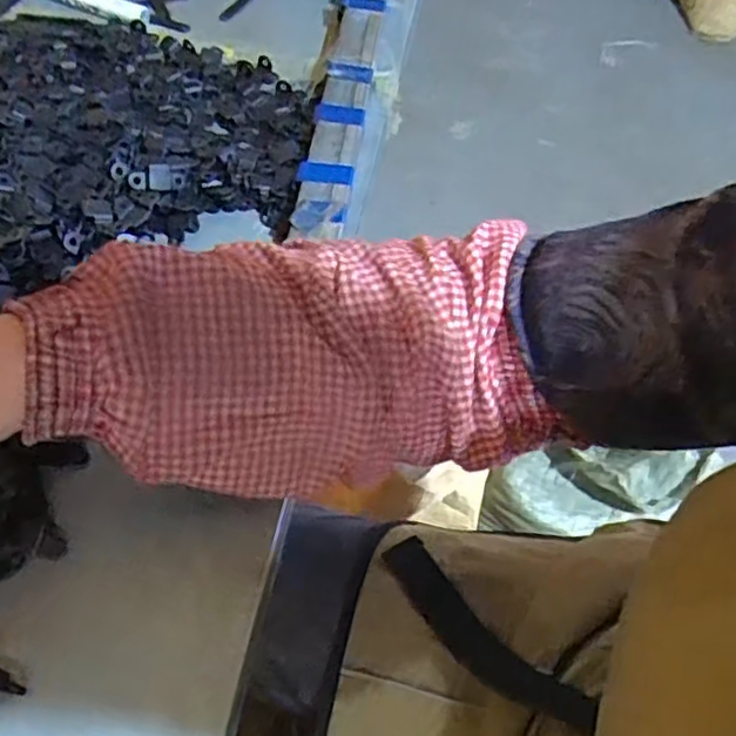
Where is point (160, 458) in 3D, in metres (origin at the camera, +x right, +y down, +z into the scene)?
(-0.083, 0.036, 0.291)

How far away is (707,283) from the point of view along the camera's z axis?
267 millimetres

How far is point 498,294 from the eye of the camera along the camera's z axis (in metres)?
0.329

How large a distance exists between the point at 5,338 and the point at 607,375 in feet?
0.769

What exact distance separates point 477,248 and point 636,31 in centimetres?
200.8

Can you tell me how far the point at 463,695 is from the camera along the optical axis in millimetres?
489

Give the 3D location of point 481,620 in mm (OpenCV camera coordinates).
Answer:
(77, 171, 489)

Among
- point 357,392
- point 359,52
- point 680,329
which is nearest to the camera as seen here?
point 680,329

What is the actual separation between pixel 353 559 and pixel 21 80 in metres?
0.405

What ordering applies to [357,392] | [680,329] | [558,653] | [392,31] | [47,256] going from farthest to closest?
[392,31] > [558,653] > [47,256] > [357,392] > [680,329]

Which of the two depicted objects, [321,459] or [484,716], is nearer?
[321,459]

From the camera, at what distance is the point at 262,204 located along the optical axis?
44.4 centimetres

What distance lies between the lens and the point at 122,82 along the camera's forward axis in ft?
1.617

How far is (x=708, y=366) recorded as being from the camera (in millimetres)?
273

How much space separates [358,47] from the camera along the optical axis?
1.684 feet

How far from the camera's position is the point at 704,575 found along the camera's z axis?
0.248 m

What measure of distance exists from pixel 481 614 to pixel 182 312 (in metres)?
0.316

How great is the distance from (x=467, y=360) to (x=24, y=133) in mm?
309

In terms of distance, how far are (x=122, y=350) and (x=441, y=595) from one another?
1.058 ft

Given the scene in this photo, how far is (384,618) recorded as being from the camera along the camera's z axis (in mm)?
509

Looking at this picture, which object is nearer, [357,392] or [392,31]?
[357,392]

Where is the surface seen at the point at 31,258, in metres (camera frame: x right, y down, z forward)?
(-0.174, -0.056, 0.376)

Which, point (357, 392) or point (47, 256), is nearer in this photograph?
point (357, 392)
